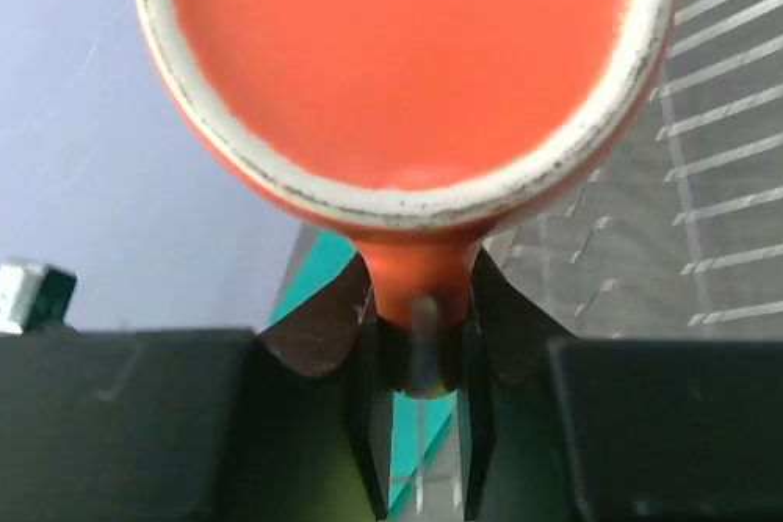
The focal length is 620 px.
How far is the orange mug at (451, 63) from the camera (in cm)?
6.5
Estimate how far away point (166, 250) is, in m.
0.73
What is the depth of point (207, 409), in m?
0.03
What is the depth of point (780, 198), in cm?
35.7
